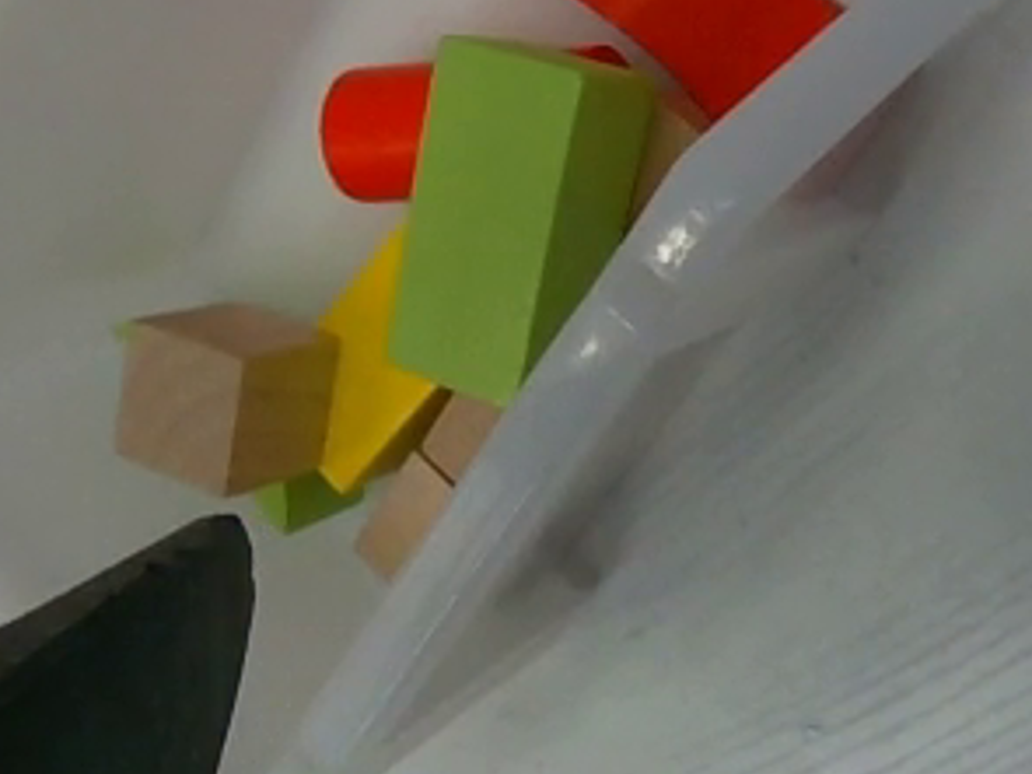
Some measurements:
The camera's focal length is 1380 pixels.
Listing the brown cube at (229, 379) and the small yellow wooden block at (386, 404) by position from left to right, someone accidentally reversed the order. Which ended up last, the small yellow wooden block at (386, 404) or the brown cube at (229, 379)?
The brown cube

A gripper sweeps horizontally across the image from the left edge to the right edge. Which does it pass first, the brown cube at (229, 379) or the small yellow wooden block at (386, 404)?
The brown cube

